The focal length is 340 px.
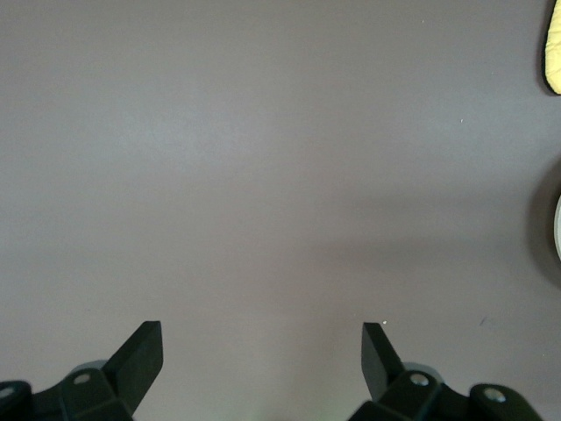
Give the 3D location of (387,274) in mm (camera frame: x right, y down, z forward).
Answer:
(196, 113, 635)

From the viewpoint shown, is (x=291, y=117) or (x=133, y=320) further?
(x=133, y=320)

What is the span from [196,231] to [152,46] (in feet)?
1.093

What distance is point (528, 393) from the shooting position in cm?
66.5

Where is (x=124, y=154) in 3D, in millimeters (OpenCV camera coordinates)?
(-288, -108, 612)

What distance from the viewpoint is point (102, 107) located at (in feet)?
1.969

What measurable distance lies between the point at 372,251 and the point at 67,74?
630 mm

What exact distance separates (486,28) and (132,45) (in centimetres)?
60.2

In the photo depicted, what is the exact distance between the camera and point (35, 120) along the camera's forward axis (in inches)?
23.87

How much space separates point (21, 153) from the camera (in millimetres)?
616

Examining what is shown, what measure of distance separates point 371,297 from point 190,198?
38.5 centimetres

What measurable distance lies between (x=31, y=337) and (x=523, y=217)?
3.190 ft

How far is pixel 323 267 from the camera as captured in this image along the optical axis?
635mm

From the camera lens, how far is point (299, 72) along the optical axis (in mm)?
583

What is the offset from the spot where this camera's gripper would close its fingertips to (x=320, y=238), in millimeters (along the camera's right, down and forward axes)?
(78, -18, 462)

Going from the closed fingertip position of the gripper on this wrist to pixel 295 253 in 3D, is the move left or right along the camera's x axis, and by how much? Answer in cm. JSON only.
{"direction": "right", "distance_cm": 3.4}

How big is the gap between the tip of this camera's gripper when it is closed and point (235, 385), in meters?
0.590

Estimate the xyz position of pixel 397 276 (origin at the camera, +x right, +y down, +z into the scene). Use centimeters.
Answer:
(21.4, 11.7, 63.5)

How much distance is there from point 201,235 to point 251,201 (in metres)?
0.114

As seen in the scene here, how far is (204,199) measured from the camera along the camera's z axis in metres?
0.620

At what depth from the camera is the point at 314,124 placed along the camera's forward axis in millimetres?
595

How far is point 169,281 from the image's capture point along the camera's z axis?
64.6 centimetres

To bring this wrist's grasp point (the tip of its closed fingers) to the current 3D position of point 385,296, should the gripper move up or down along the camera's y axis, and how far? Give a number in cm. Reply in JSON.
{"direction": "down", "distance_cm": 9.2}

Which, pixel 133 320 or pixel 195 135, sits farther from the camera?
pixel 133 320

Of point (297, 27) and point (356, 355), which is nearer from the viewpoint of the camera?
point (297, 27)
